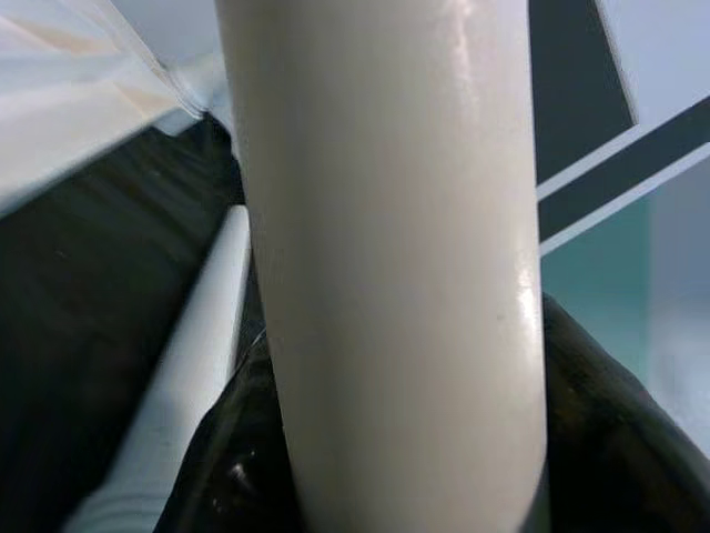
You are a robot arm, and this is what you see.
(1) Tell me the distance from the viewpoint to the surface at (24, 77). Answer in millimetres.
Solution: 259 millimetres
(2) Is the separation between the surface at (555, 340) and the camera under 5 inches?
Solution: yes
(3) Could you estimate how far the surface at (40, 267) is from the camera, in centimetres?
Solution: 20.0 centimetres
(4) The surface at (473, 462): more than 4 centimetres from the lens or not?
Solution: yes
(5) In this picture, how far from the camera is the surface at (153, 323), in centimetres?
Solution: 24.8 centimetres
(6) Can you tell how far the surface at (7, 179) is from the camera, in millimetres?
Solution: 199 millimetres
